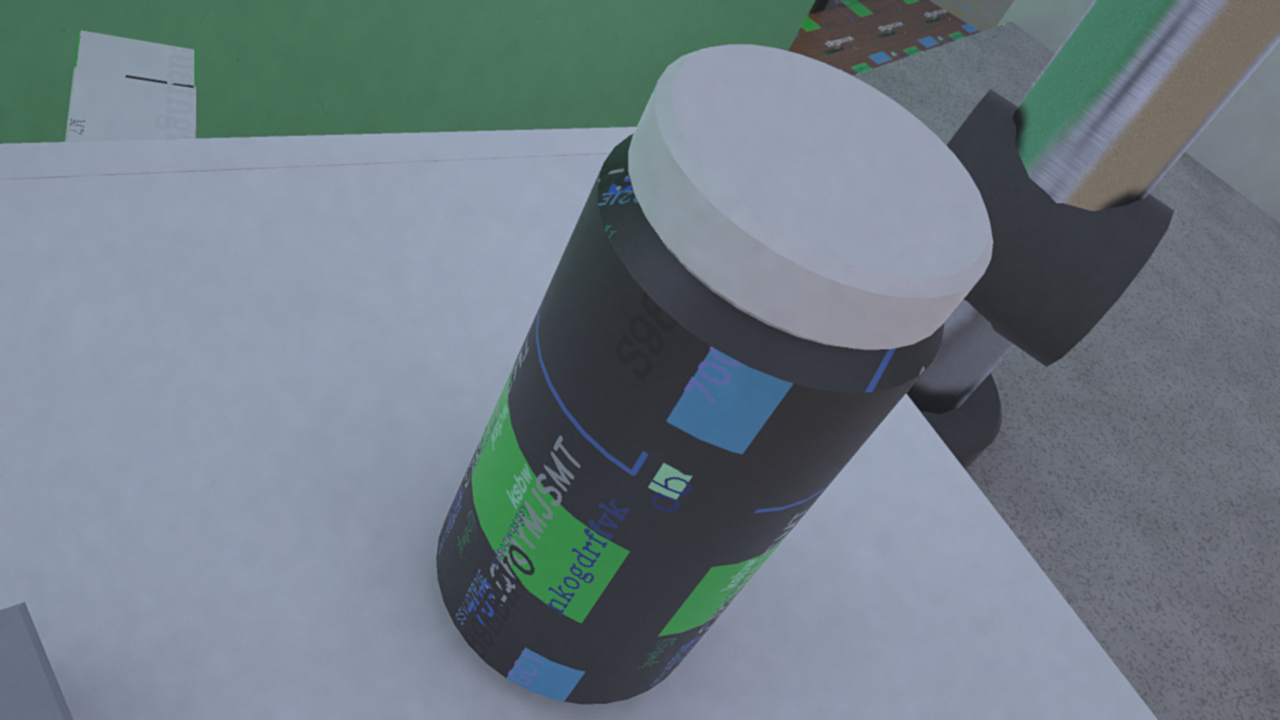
In terms of distance to the camera, between the jar at (703, 365) and point (105, 181) the larger belongs to point (105, 181).
distance from point (975, 324) to the jar at (703, 365) is roughly 0.471 meters
The distance separating point (938, 429) and point (712, 465) is roughly 0.497 meters.
Measured from the camera, the closer of point (712, 465) and point (975, 324) is point (712, 465).
Point (220, 525) lies at roughly 0.235 meters from the camera.
Point (1130, 41) lies at roughly 0.510 meters from the camera.
Between point (938, 429) and point (670, 298), the one lying at greater depth is point (938, 429).
